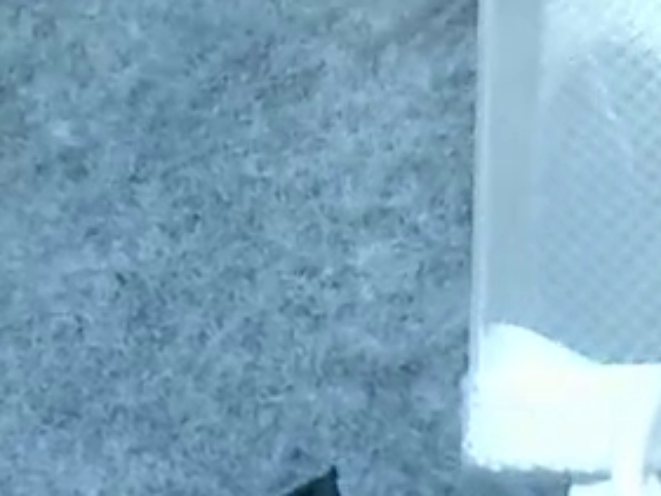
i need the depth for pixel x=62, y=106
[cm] Estimated at 18.7 cm.
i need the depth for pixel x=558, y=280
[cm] Estimated at 13.2 cm.
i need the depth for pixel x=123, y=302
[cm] Estimated at 17.0 cm.
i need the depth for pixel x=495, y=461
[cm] Estimated at 13.1 cm.
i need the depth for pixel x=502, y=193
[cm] Estimated at 13.9 cm.
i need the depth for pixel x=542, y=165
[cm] Estimated at 13.7 cm.
